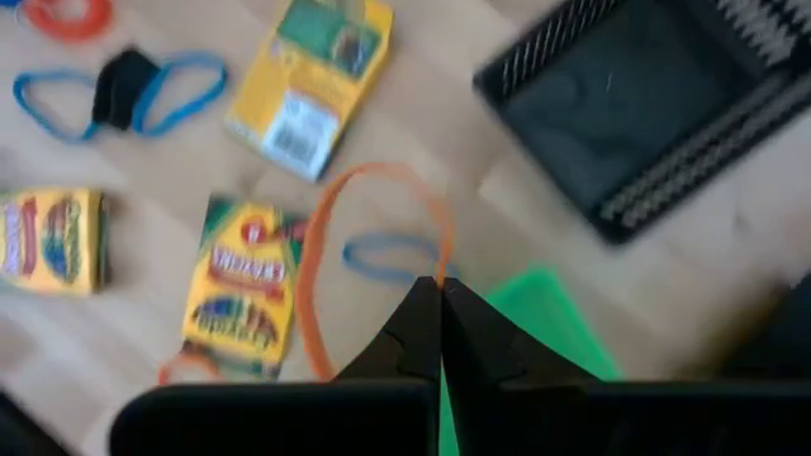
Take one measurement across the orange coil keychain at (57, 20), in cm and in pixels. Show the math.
Actual span ≈ 5.6 cm
Edge pixels: (29, 20), (109, 20)
Apparent span = 109 - 29 = 80 px
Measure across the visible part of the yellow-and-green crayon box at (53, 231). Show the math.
Actual span ≈ 7.1 cm
Edge pixels: (53, 189), (53, 293)
Apparent span = 293 - 189 = 104 px
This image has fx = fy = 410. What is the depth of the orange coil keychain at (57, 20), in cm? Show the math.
Depth = focal length × actual span / apparent span = 410 × 5.6 / 80 = 28.7 cm
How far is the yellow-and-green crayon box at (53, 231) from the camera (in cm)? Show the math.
Depth = focal length × actual span / apparent span = 410 × 7.1 / 104 = 28.0 cm
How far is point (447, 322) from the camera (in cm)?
8.5
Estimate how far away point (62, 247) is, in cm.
27.8
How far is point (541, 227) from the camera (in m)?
0.255
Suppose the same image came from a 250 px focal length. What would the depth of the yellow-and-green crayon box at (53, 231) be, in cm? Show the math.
Depth = focal length × actual span / apparent span = 250 × 7.1 / 104 = 17.1 cm
